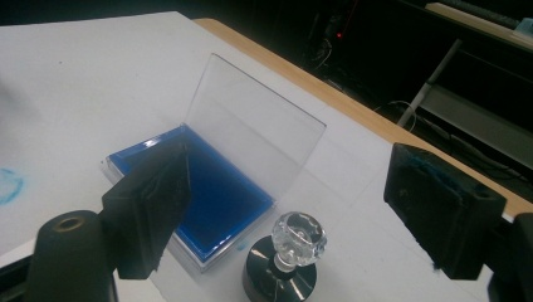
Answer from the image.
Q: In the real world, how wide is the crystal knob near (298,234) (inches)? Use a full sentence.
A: The breadth of the crystal knob near (298,234) is about 1.2 inches.
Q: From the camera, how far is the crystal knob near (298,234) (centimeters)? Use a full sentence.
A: The depth of the crystal knob near (298,234) is 16.4 centimeters.
